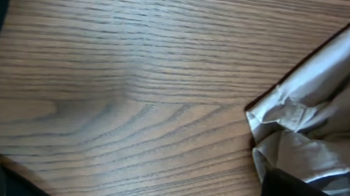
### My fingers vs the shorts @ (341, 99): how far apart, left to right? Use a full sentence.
I need to move sideways to line up with the shorts @ (341, 99), and the move is 175 mm right.

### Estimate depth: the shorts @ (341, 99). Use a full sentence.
As far as I can tell, the shorts @ (341, 99) are 225 mm from the camera.

